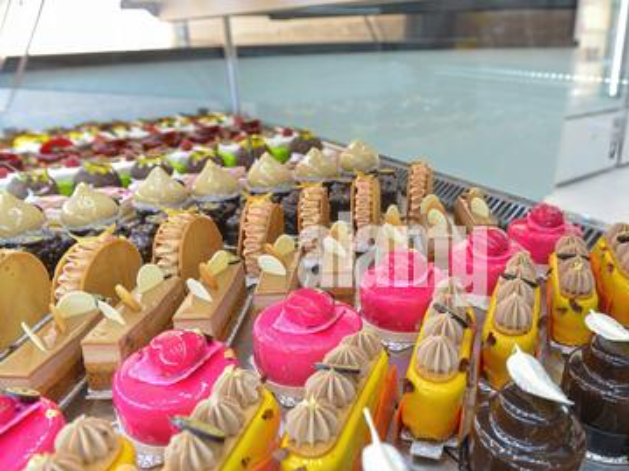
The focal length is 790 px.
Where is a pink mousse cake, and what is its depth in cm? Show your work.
Pixel: (167, 382)
Edges: (121, 426), (214, 340)
Size in the image = sqrt((214 - 121)^2 + (426 - 340)^2) = 127 px
Real size ≈ 6.8 cm
Distance from the camera = focal length * real size / size in the image = 790 * 6.8 / 127 = 42.3 cm
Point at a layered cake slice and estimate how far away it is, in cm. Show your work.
Pixel: (130, 324)
Edges: (88, 386), (170, 277)
Size in the image = sqrt((170 - 88)^2 + (386 - 277)^2) = 136 px
Real size ≈ 8.4 cm
Distance from the camera = focal length * real size / size in the image = 790 * 8.4 / 136 = 48.8 cm
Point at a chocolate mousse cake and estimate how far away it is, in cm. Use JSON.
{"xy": [522, 456], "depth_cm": 36.6}
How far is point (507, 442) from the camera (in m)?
0.371
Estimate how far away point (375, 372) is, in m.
0.429
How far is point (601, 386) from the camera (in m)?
0.416
